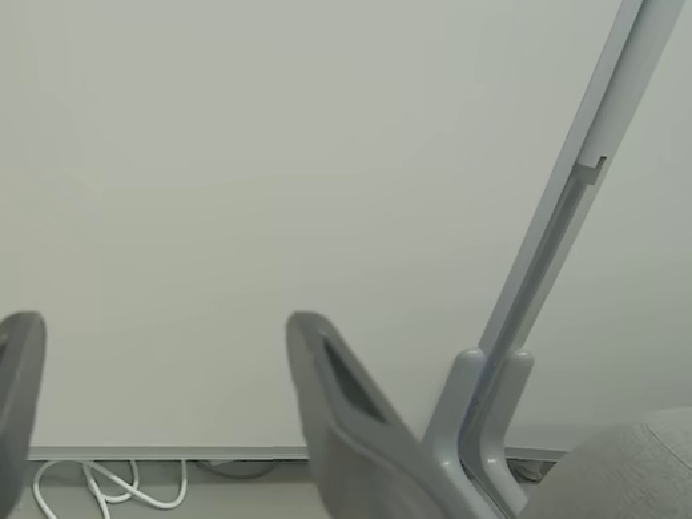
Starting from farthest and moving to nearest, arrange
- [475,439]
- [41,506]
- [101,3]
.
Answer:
[475,439] > [41,506] > [101,3]

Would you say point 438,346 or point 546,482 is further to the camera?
point 438,346

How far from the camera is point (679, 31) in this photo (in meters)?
0.796

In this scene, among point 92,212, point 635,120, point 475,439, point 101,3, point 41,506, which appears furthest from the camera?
point 475,439

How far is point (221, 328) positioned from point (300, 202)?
165 millimetres

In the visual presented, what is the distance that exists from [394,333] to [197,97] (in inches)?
15.05

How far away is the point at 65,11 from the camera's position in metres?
0.526

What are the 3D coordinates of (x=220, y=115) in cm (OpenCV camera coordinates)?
(-11.9, -14.0, 62.2)

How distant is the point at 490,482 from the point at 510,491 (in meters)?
0.027

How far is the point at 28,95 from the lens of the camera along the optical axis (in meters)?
0.539

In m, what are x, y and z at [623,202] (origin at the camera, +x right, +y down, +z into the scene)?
(0.325, -0.067, 0.876)

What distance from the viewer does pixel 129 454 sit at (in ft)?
2.439

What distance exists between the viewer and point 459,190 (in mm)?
773

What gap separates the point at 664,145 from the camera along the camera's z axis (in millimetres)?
860

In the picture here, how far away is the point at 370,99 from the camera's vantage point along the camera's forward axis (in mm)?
681

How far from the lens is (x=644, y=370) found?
103.7 centimetres

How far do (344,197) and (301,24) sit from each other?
18.5 cm

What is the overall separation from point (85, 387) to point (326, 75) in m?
0.420

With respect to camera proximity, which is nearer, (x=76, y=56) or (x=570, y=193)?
(x=76, y=56)

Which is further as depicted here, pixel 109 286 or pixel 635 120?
pixel 635 120

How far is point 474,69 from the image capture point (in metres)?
0.715

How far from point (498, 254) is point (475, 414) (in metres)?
0.251

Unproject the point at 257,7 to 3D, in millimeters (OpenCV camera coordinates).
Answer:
(-79, -229, 596)
